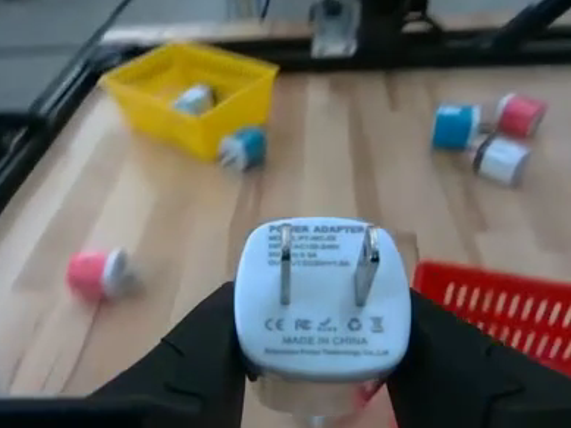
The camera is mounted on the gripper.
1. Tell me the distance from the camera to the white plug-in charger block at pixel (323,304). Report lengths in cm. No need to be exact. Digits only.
8
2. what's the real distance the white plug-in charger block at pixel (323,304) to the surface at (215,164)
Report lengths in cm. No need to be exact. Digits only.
39
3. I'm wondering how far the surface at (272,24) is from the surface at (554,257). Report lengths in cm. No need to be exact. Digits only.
49
